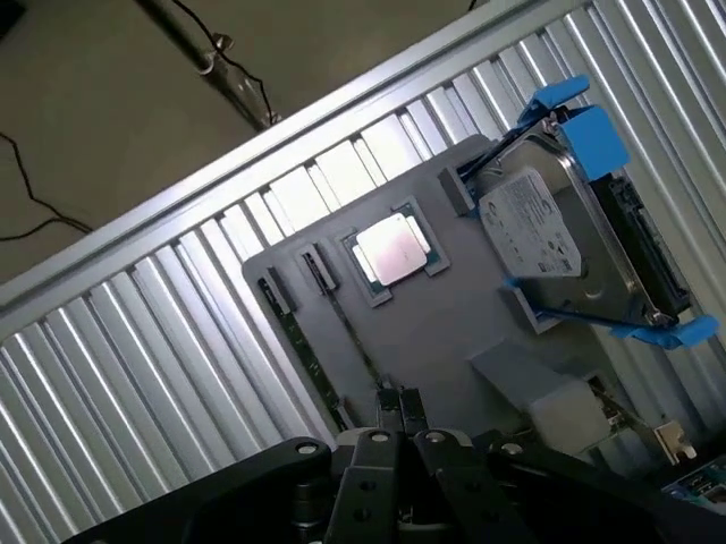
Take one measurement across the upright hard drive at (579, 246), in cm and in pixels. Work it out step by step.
Physical size ≈ 9.7 cm
Opposite edges: (520, 136), (619, 321)
Size in pixels = √((619 - 520)² + (321 - 136)²) = 210 px
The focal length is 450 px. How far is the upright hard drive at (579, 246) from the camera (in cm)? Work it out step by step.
Depth = focal length · physical size / size in pixels = 450 · 9.7 / 210 = 20.8 cm
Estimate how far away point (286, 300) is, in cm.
31.2
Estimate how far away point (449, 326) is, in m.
0.328
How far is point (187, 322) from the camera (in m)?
0.343
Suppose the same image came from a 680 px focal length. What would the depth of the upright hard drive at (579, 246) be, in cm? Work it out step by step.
Depth = focal length · physical size / size in pixels = 680 · 9.7 / 210 = 31.4 cm
